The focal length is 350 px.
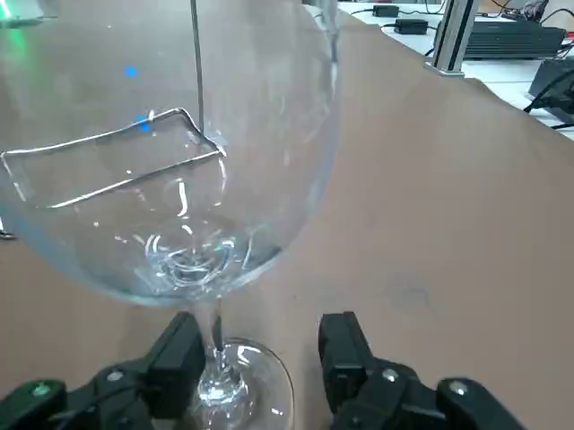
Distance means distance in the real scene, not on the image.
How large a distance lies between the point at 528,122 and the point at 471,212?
264 millimetres

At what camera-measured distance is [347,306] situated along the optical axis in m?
0.215

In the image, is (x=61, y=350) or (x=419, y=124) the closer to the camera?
(x=61, y=350)

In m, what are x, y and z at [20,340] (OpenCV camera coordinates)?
(-0.149, 0.068, 0.191)

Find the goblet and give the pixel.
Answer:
(179,179)

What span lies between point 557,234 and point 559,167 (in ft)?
0.432

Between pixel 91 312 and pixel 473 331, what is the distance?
0.228 m

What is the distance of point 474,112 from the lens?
0.484 metres

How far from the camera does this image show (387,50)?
0.767 m

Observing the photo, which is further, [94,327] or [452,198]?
[452,198]

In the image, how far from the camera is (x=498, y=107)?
0.505 metres

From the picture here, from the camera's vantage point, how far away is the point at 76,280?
0.217m

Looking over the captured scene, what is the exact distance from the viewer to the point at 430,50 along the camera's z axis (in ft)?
2.568

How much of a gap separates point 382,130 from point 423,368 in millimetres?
314

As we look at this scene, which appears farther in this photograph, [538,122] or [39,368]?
[538,122]

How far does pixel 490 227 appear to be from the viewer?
0.282 meters

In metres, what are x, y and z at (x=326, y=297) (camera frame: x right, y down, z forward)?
(0.024, 0.050, 0.221)

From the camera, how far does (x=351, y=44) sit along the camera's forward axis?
0.809m
